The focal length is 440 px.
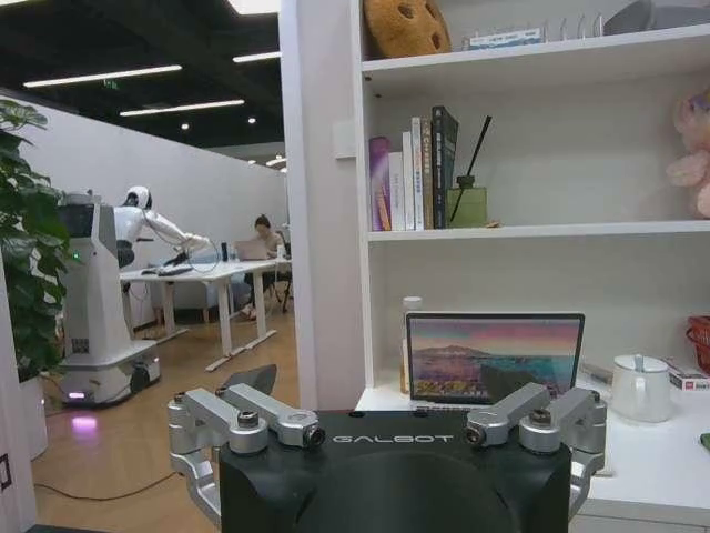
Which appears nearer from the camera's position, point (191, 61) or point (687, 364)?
point (687, 364)

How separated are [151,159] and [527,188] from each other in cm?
463.7

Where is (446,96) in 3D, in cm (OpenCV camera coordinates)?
(22.2, -43.8, 107.7)

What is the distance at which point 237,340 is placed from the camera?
162.92 inches

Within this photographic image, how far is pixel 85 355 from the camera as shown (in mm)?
2741

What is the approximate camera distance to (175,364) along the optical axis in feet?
11.630

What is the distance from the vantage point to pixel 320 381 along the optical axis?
4.138 feet

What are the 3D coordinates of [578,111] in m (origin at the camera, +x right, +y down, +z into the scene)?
(0.525, -0.383, 1.028)

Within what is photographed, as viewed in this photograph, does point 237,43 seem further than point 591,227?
Yes

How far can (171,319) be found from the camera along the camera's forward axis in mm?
4315

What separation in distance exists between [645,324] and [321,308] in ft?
2.700

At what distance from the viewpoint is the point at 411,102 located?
3.593 ft

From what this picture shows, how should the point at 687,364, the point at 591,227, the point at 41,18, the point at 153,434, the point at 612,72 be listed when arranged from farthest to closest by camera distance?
the point at 41,18, the point at 153,434, the point at 687,364, the point at 612,72, the point at 591,227

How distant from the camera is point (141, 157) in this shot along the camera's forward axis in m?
4.608

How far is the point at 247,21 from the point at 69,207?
4.175 m

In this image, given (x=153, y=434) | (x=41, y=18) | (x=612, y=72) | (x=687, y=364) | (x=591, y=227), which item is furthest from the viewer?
(x=41, y=18)

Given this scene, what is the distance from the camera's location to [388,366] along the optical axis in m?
1.101

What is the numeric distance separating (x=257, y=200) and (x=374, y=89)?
5921 millimetres

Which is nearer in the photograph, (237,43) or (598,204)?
(598,204)

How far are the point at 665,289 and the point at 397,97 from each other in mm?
796

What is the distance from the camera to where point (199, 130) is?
688.4cm

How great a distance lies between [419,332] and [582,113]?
682 millimetres

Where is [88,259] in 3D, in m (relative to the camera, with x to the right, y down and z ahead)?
(-1.633, -0.085, 2.636)
